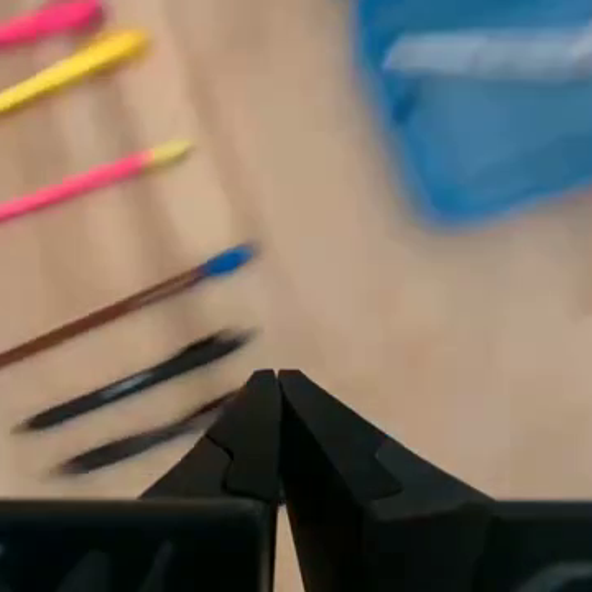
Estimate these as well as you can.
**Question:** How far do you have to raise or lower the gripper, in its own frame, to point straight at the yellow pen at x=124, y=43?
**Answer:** up: 8.6 cm

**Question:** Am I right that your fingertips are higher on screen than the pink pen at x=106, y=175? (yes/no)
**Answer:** no

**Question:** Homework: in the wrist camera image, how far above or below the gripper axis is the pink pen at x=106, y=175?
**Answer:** up: 1.4 cm

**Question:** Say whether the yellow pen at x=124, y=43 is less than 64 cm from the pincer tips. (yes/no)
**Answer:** yes

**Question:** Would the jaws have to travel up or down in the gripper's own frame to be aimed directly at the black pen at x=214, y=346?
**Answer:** down

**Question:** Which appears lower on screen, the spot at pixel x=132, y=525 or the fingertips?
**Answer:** the spot at pixel x=132, y=525

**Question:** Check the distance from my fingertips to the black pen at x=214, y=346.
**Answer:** approximately 18.4 cm

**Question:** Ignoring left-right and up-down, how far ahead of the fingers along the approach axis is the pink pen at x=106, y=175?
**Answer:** approximately 21.8 cm

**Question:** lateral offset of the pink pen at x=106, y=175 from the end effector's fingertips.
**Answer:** left: 7.8 cm

